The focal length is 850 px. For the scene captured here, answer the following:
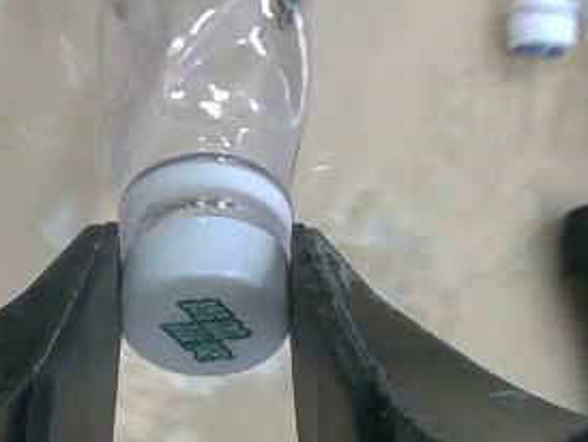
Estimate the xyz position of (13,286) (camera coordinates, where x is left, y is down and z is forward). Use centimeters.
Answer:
(11.2, 2.6, 33.2)

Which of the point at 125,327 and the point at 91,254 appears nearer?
the point at 125,327

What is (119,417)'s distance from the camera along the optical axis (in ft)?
0.228

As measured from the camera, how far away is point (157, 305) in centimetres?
10.4

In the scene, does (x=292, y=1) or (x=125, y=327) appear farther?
(x=292, y=1)

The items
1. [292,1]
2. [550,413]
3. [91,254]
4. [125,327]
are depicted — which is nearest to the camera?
[550,413]

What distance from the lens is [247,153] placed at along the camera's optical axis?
15.5cm

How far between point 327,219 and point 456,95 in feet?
0.292

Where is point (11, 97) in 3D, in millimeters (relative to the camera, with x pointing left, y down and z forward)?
(117, -51, 338)

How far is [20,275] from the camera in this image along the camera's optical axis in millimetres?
333

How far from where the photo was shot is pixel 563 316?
0.409m

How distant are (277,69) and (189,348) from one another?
0.184ft

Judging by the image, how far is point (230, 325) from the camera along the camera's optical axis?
0.454 feet

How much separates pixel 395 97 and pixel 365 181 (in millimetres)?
43

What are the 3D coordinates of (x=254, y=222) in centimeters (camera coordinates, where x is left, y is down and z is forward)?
(0.7, 0.0, 14.4)

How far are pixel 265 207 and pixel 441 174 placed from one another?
261mm

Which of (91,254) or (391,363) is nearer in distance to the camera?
(391,363)

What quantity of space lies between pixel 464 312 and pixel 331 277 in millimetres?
284

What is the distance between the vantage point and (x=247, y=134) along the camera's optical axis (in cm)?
15.6

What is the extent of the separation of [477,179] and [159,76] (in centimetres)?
26.8

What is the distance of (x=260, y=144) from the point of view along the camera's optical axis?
6.18 inches

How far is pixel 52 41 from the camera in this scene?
34.5cm

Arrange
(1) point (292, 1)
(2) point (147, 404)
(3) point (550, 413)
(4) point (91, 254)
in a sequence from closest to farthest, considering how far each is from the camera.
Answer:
(3) point (550, 413)
(2) point (147, 404)
(4) point (91, 254)
(1) point (292, 1)
